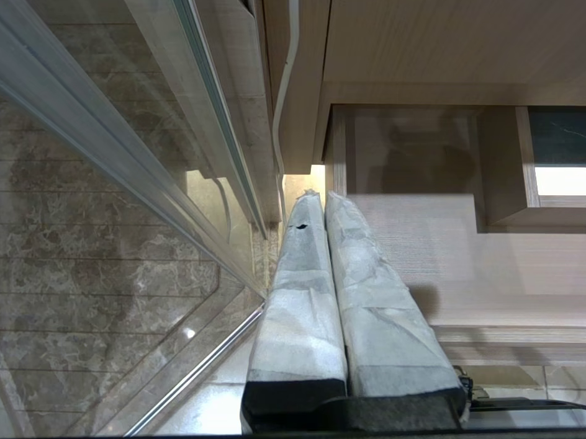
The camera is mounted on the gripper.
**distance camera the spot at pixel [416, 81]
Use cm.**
The spot at pixel [416, 81] sits about 44.3 cm away.

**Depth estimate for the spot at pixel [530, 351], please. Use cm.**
41.5 cm.

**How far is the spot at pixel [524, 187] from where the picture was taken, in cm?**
Approximately 52.2 cm.

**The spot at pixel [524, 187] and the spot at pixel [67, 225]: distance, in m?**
~0.834 m

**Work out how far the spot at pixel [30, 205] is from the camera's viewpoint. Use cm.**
The spot at pixel [30, 205] sits about 84.7 cm away.

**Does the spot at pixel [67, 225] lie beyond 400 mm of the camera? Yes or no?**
Yes.

